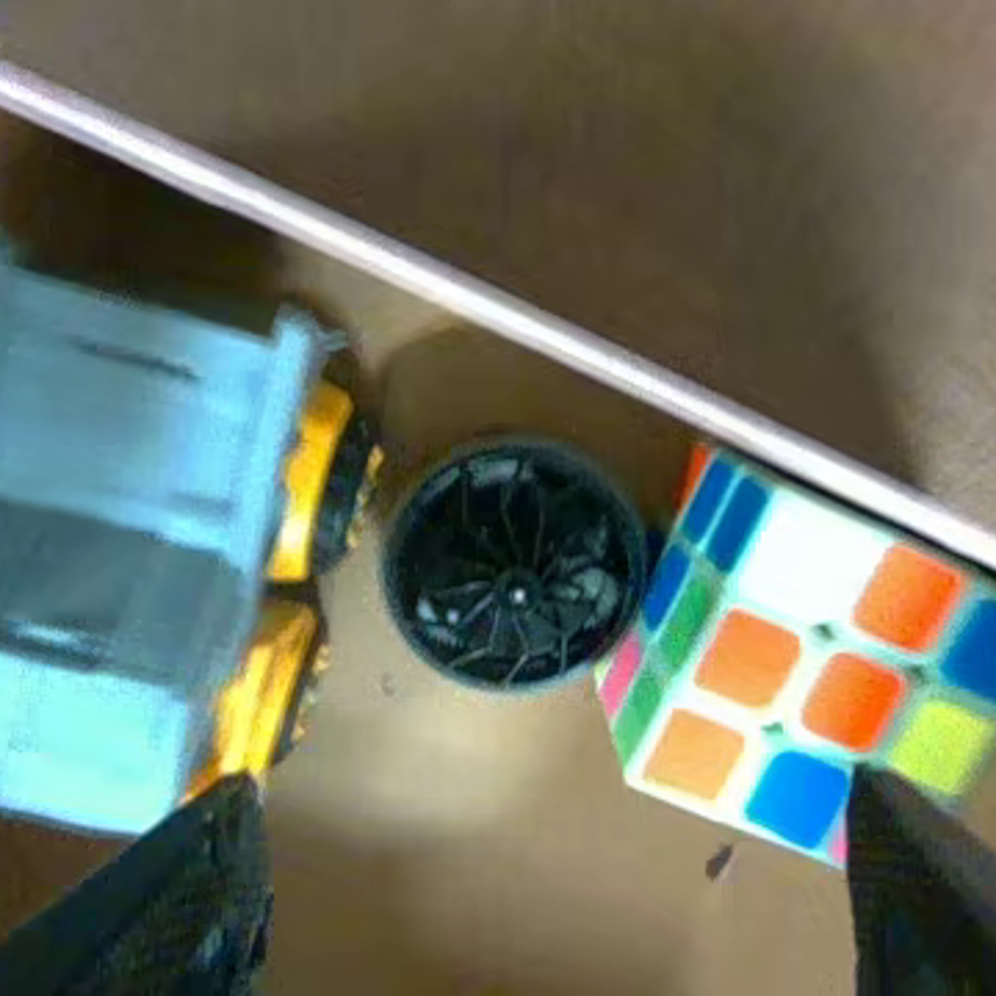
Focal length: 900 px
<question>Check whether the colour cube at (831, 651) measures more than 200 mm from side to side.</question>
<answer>no</answer>
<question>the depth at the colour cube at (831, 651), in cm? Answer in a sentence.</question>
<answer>Seen from the camera, the colour cube at (831, 651) lies at a depth of 14.8 cm.</answer>
